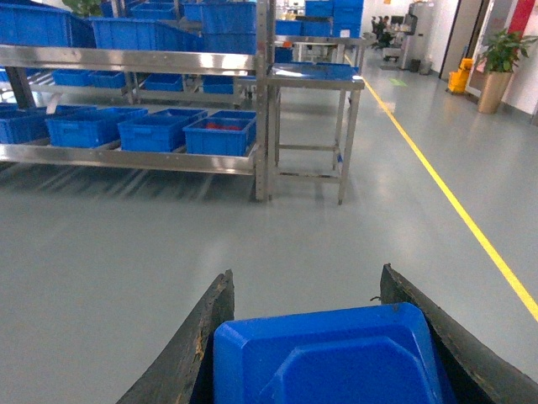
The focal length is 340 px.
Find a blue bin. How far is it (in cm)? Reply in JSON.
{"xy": [219, 142], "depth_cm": 193.9}
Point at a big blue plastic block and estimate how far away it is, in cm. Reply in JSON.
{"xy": [372, 370], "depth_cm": 6.2}
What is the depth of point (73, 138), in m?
2.032
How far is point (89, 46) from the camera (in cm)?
188.1
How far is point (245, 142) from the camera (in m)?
1.992
